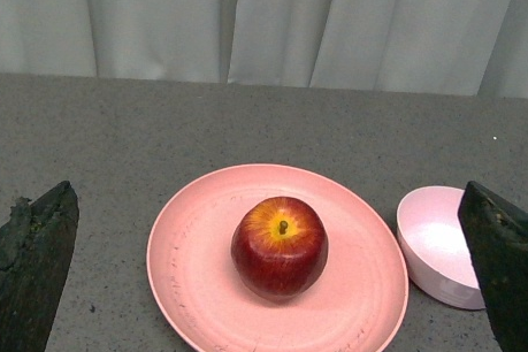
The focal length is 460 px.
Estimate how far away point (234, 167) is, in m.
0.494
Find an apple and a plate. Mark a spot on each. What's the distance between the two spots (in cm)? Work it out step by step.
Apple: at (280, 249), depth ≈ 35.5 cm
Plate: at (318, 336), depth ≈ 36.8 cm
Gap across the image ≈ 8.2 cm
Depth gap = 36.8 - 35.5 = 1.3 cm
Distance = √(gap across the image² + depth gap²) = √(8.2² + 1.3²) = 8.3 cm
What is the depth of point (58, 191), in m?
0.092
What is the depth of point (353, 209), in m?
0.462
